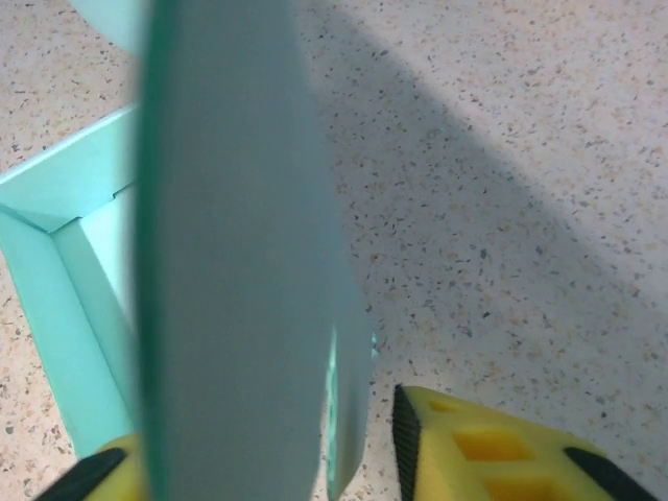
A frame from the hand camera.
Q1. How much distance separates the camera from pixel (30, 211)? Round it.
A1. Maybe 0.19 meters.

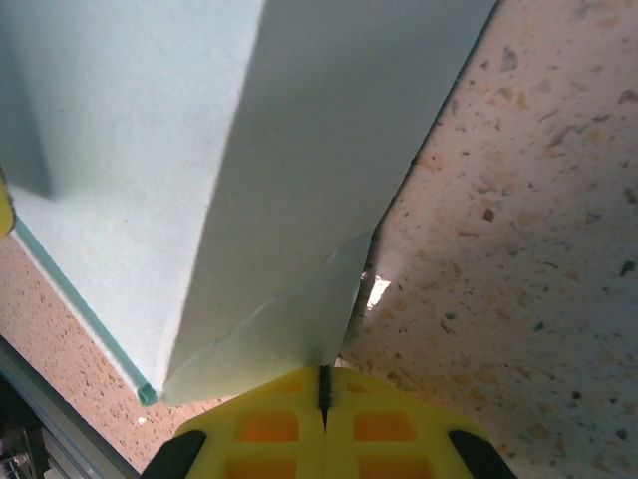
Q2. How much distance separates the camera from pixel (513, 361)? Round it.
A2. Maybe 0.07 meters.

